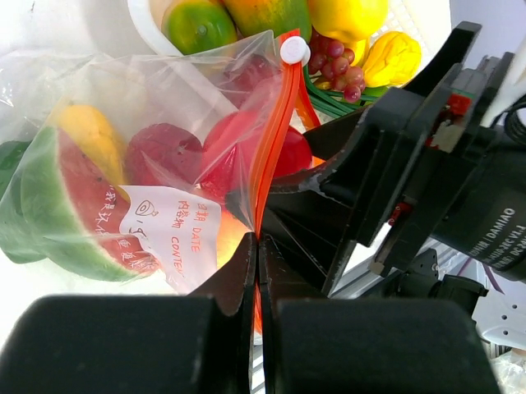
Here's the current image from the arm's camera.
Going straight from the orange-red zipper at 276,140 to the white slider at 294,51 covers 6 centimeters.
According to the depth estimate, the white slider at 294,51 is 17 centimeters from the camera.
